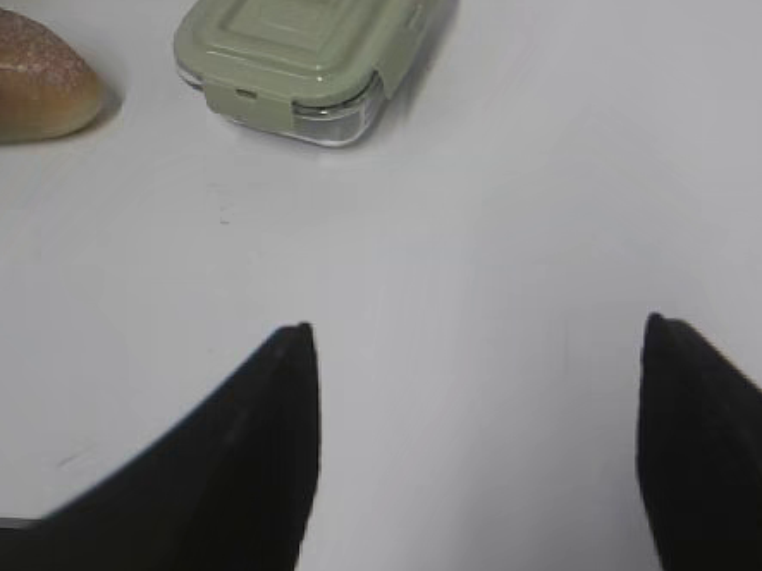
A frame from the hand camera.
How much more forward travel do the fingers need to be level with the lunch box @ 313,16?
Around 30.8 cm
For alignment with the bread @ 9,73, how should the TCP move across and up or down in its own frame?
Left 21.4 cm / down 3.5 cm
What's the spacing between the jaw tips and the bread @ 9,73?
Around 36.7 cm
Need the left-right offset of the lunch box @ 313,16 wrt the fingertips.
Left 7.2 cm
